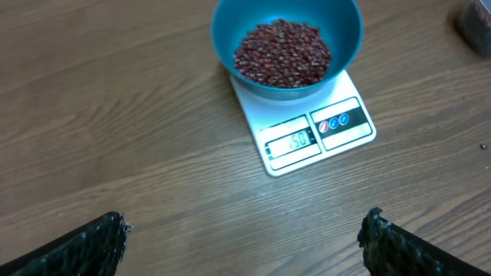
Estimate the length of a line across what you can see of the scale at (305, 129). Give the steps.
Actual span ≈ 15.1 cm
Edge pixels: (250, 128), (355, 88)
Span in the image = √((355 − 250)² + (128 − 88)²) = 112 px
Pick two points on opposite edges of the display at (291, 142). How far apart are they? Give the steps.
Actual span ≈ 5.4 cm
Edge pixels: (270, 150), (308, 136)
Span in the image = √((308 − 270)² + (150 − 136)²) = 40 px
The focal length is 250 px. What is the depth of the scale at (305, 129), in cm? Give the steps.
Depth = focal length × actual span ÷ span in the image = 250 × 15.1 ÷ 112 = 33.7 cm
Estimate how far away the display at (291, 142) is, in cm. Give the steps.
Depth = focal length × actual span ÷ span in the image = 250 × 5.4 ÷ 40 = 33.8 cm
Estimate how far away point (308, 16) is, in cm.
33.9
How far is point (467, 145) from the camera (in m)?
0.324
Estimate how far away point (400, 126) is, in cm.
33.8
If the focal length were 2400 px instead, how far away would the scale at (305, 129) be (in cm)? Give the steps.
Depth = focal length × actual span ÷ span in the image = 2400 × 15.1 ÷ 112 = 323.6 cm
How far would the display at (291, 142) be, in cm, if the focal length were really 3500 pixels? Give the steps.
Depth = focal length × actual span ÷ span in the image = 3500 × 5.4 ÷ 40 = 472.5 cm
